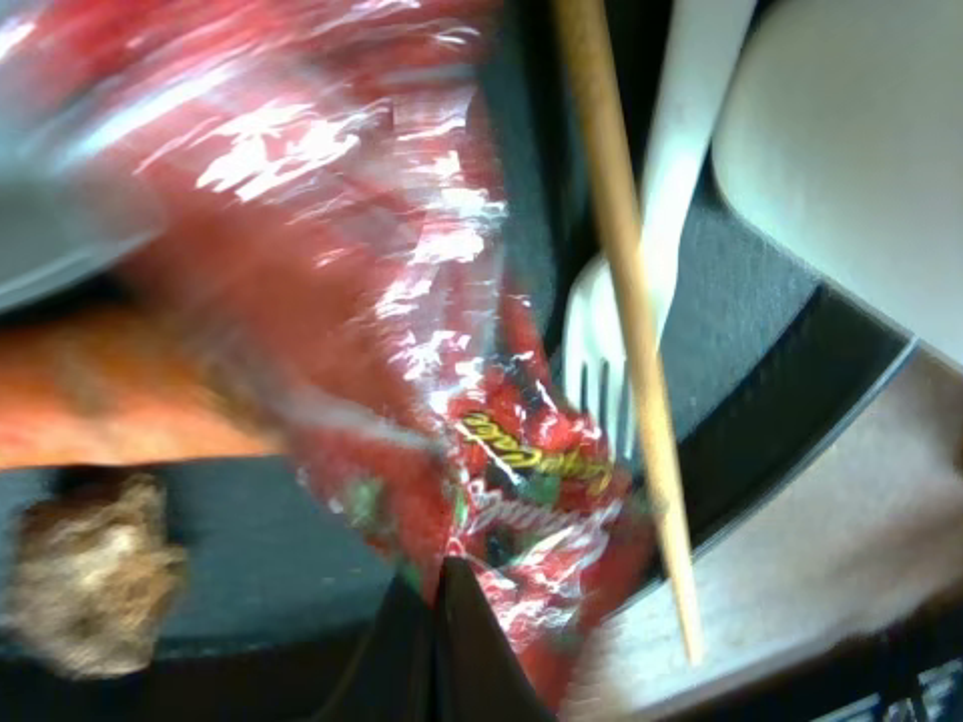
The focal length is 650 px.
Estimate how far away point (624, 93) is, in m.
0.136
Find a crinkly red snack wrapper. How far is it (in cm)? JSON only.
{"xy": [281, 113], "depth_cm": 10.1}
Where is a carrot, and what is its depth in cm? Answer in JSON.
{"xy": [81, 390], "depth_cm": 10.7}
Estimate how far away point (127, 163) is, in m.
0.099
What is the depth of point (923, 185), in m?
0.097
